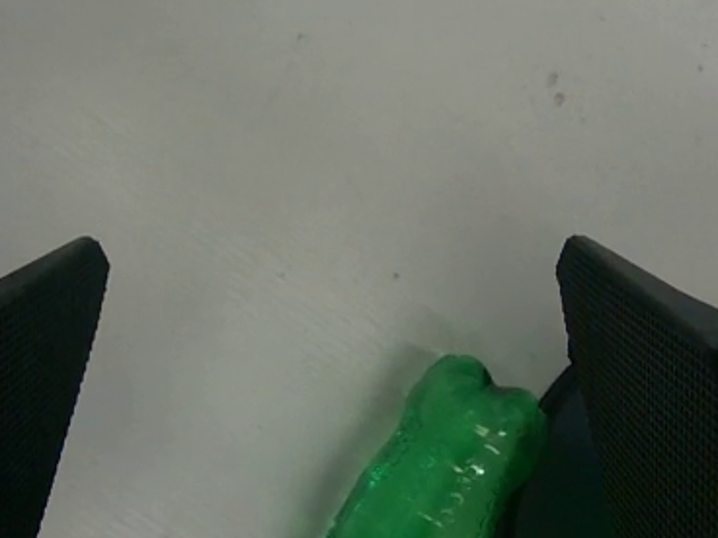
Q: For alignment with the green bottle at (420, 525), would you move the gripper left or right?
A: Pretty sure it's right.
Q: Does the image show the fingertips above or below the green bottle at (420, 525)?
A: The fingertips appear above the green bottle at (420, 525) in the image.
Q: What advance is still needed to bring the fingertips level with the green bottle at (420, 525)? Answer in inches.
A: That'd be 0.6 inches.
